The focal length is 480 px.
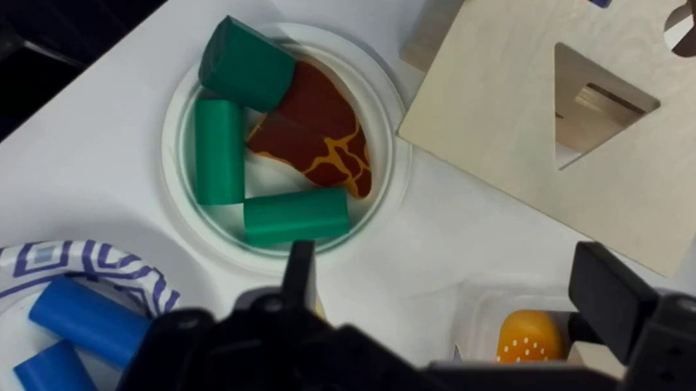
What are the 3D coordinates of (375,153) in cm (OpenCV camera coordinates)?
(1.7, -2.6, 29.7)

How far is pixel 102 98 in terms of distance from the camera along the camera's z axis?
28.7 cm

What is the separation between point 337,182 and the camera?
0.950 feet

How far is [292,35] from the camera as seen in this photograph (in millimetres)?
283

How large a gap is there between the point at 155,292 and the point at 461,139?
187 mm

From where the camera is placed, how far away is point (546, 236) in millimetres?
317

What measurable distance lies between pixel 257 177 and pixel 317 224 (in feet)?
0.168

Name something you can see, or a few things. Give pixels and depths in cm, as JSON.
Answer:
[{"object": "lid", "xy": [492, 131], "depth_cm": 19.2}]

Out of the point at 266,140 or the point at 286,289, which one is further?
the point at 266,140

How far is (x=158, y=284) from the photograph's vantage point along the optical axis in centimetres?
26.7

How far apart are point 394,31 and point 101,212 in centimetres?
21.2

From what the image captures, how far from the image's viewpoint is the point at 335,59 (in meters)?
0.288

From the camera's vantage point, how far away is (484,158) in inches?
7.53

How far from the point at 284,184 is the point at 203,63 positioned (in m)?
0.084

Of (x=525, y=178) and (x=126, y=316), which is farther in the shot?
(x=126, y=316)

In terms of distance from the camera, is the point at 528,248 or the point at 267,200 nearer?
the point at 267,200

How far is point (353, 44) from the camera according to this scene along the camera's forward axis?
0.981 ft

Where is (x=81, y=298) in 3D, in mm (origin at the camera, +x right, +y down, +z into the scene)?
(-144, 56, 259)
